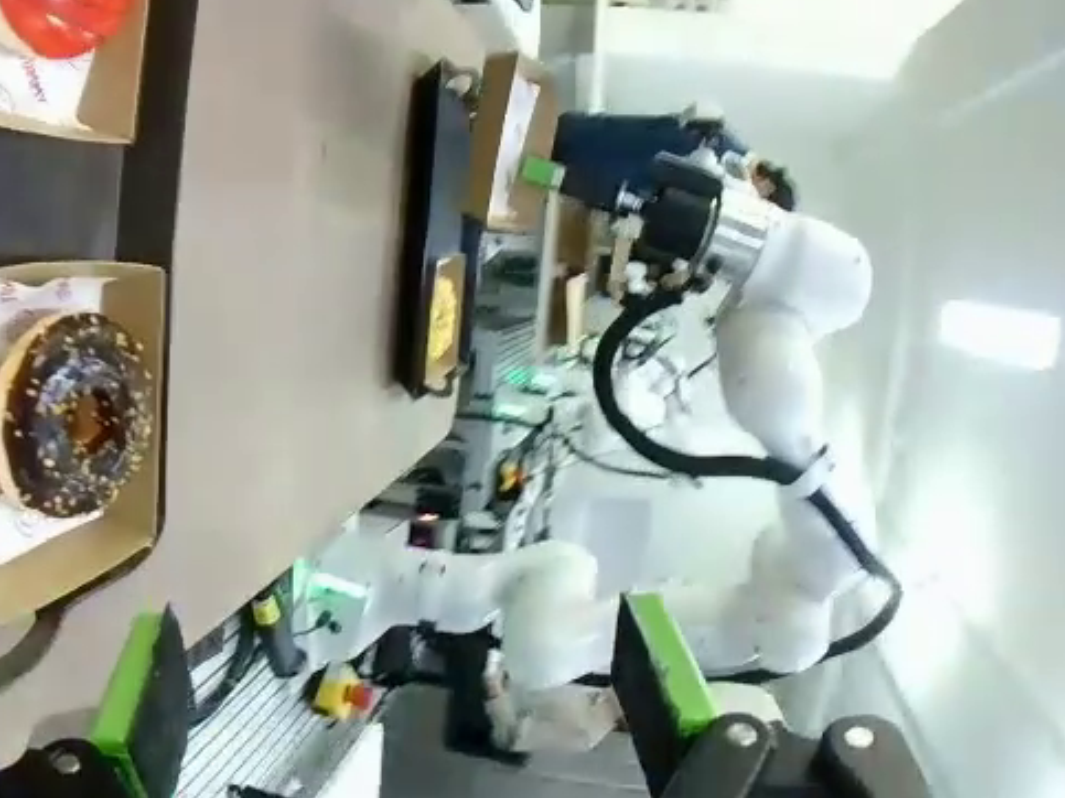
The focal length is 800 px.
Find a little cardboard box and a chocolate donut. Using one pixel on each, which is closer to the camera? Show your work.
Little cardboard box: pixel (495, 173), depth ≈ 64.9 cm
Chocolate donut: pixel (69, 408), depth ≈ 31.8 cm
Depths: 31.8 < 64.9
Answer: chocolate donut
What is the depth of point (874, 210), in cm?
392.7
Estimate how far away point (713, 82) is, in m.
4.17
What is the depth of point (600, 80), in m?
4.22
